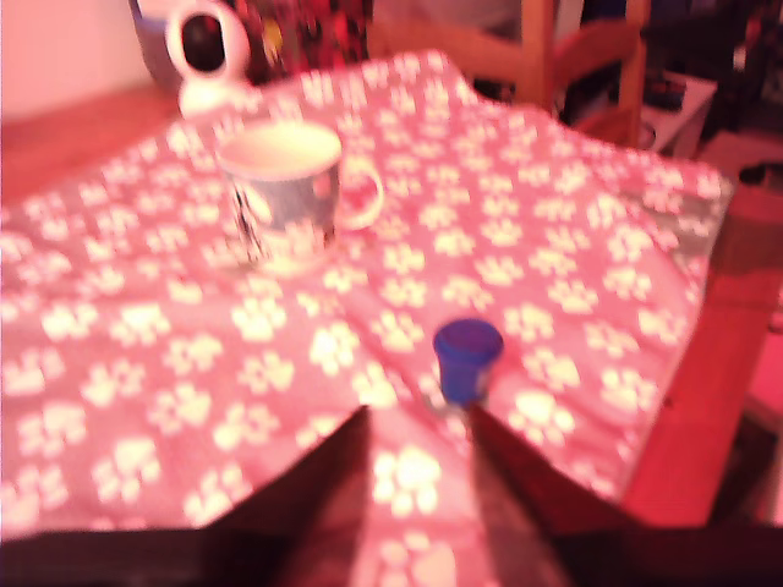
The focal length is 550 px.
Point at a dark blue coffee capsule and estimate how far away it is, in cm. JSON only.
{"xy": [469, 357], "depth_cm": 27.2}
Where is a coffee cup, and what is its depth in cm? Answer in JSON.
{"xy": [284, 193], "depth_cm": 34.8}
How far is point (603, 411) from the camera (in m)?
0.296
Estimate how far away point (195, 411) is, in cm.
29.4
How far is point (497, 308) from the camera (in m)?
0.362
